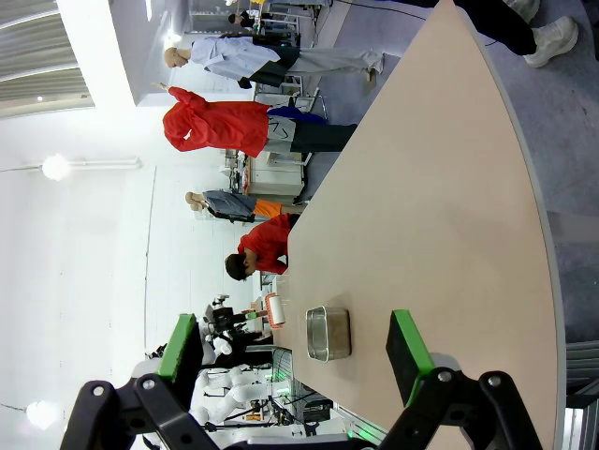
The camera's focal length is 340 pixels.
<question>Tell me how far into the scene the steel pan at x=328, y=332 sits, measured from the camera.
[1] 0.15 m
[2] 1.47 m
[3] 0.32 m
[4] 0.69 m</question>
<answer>[4] 0.69 m</answer>
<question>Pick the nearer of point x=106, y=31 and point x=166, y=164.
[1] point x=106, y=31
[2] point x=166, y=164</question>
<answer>[1] point x=106, y=31</answer>
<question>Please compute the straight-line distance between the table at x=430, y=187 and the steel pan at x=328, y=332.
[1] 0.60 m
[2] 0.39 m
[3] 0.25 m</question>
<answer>[2] 0.39 m</answer>
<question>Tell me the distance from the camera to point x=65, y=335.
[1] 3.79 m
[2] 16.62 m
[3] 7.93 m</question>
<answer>[1] 3.79 m</answer>
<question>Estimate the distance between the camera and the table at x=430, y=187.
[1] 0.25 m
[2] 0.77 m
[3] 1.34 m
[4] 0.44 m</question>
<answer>[4] 0.44 m</answer>
